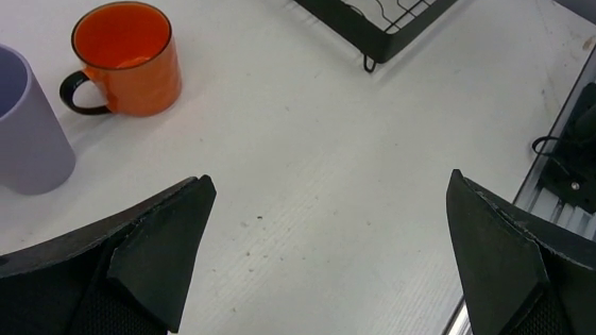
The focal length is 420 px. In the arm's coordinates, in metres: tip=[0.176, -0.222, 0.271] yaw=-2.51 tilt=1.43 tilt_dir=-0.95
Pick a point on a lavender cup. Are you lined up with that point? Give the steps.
Lavender cup: at (36, 153)
Spot straight below the gripper: (290, 329)
Offset right in the image: about -0.219 m
Offset up in the image: about 0.114 m
Image right, in the arm's axes = (cos(yaw), sin(yaw)) = (cos(-2.51), sin(-2.51)) = (-0.807, -0.590)
Image up, in the arm's axes = (-sin(yaw), cos(yaw)) = (0.590, -0.807)
Move = offset right * image right + offset up * image up = -0.219 * (-0.807, -0.590) + 0.114 * (0.590, -0.807) = (0.244, 0.037) m
Goal = tip + move = (0.176, -0.222) + (0.244, 0.037) = (0.420, -0.185) m
Length of the move = sqrt(0.244^2 + 0.037^2) = 0.247 m
Lined up (within 0.02 m)? 0.247 >= 0.02, so no
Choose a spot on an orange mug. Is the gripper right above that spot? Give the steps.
Orange mug: at (121, 42)
Spot straight below the gripper: (290, 329)
Offset right in the image: about -0.201 m
Offset up in the image: about 0.264 m
Image right, in the arm's axes = (cos(yaw), sin(yaw)) = (cos(-2.51), sin(-2.51)) = (-0.807, -0.590)
Image up, in the arm's axes = (-sin(yaw), cos(yaw)) = (0.590, -0.807)
Move = offset right * image right + offset up * image up = -0.201 * (-0.807, -0.590) + 0.264 * (0.590, -0.807) = (0.318, -0.094) m
Goal = tip + move = (0.176, -0.222) + (0.318, -0.094) = (0.494, -0.316) m
Length of the move = sqrt(0.318^2 + (-0.094)^2) = 0.332 m
Lined up (within 0.02 m)? 0.332 >= 0.02, so no
